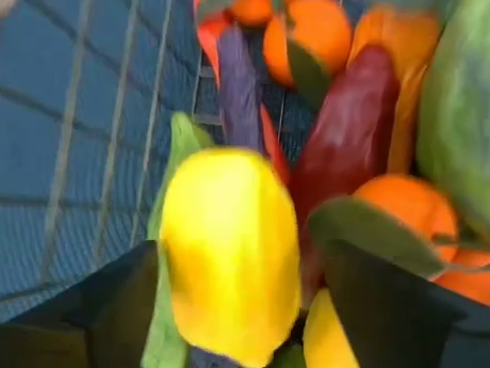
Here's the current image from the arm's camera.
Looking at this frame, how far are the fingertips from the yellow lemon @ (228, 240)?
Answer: 18 mm
